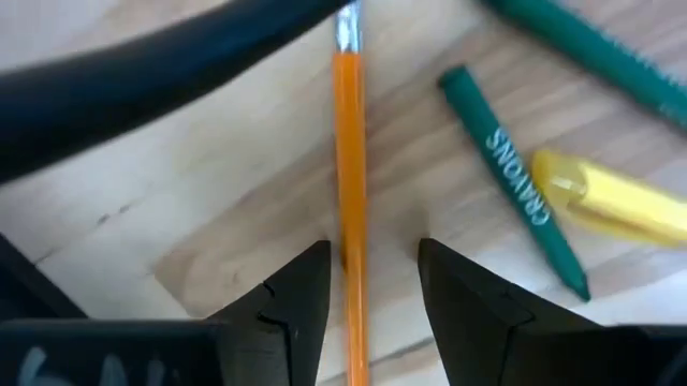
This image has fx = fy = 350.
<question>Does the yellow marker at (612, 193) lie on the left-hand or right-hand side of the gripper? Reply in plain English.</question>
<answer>From the hand's current position, the yellow marker at (612, 193) is to the right.</answer>
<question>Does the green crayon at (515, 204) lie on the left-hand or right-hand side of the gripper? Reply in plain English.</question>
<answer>In the photo, the green crayon at (515, 204) is found to the right of the gripper.</answer>
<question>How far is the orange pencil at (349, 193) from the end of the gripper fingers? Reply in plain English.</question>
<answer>Right now, the orange pencil at (349, 193) is 0.025 m from the gripper tips.</answer>
